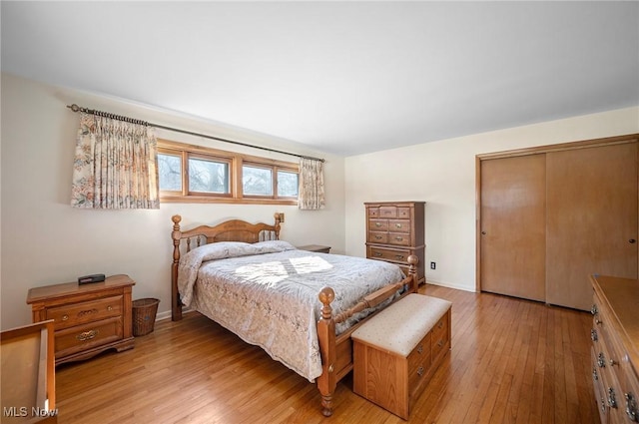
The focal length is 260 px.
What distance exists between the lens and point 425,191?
4441mm

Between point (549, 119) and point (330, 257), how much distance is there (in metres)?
3.25

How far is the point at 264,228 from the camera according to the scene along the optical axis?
391cm

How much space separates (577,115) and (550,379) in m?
3.06

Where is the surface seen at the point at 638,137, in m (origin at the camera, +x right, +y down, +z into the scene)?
(3.50, -0.82, 2.86)

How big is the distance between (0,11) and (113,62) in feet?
1.87

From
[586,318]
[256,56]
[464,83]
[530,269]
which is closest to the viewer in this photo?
[256,56]

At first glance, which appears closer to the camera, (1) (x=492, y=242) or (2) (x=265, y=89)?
(2) (x=265, y=89)

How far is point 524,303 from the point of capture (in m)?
3.48

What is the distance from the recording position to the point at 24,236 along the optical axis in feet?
7.34

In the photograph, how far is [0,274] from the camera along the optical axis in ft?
7.00

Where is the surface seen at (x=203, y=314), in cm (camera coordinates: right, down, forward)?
(-132, 117, 297)

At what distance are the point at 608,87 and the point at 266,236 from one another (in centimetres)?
416

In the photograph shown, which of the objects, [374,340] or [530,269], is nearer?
[374,340]

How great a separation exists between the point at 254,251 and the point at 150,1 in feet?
8.12

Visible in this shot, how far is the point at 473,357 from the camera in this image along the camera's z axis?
87.9 inches

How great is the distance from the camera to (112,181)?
8.45ft

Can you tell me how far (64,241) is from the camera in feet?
7.97

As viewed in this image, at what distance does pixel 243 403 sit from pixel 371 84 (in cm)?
271

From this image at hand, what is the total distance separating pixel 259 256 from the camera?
3.19 meters

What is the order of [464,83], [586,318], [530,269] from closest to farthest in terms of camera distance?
[464,83]
[586,318]
[530,269]

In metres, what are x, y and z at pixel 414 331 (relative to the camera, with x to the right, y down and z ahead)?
(0.64, 0.81, 1.76)

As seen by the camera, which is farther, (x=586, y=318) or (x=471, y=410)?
(x=586, y=318)
